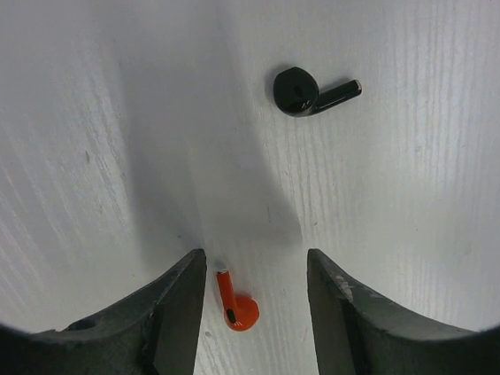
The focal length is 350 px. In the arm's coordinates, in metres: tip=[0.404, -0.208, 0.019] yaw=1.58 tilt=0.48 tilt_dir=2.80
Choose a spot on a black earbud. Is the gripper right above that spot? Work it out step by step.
Black earbud: at (308, 90)
Where the gripper would land: (253, 251)
Offset right in the picture ≈ 0.019 m
Offset up in the picture ≈ 0.068 m
Picture right, in the arm's axes = (cos(yaw), sin(yaw)) = (cos(1.58), sin(1.58)) = (-0.009, 1.000)
Picture up, in the arm's axes = (-sin(yaw), cos(yaw)) = (-1.000, -0.009)
Move = offset right * picture right + offset up * picture up = 0.019 * (-0.009, 1.000) + 0.068 * (-1.000, -0.009) = (-0.068, 0.018) m
New position = tip + move = (0.404, -0.208) + (-0.068, 0.018) = (0.336, -0.190) m
Distance to move = sqrt((-0.068)^2 + 0.018^2) = 0.070 m
Lined up (within 0.02 m)? 0.070 >= 0.02, so no
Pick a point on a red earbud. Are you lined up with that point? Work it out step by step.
Red earbud: at (238, 305)
Where the gripper would land: (253, 251)
Offset right in the picture ≈ -0.008 m
Offset up in the picture ≈ -0.026 m
Picture right, in the arm's axes = (cos(yaw), sin(yaw)) = (cos(1.58), sin(1.58)) = (-0.009, 1.000)
Picture up, in the arm's axes = (-sin(yaw), cos(yaw)) = (-1.000, -0.009)
Move = offset right * picture right + offset up * picture up = -0.008 * (-0.009, 1.000) + (-0.026) * (-1.000, -0.009) = (0.026, -0.008) m
New position = tip + move = (0.404, -0.208) + (0.026, -0.008) = (0.430, -0.216) m
Distance to move = sqrt(0.026^2 + (-0.008)^2) = 0.027 m
Lined up (within 0.02 m)? 0.027 >= 0.02, so no
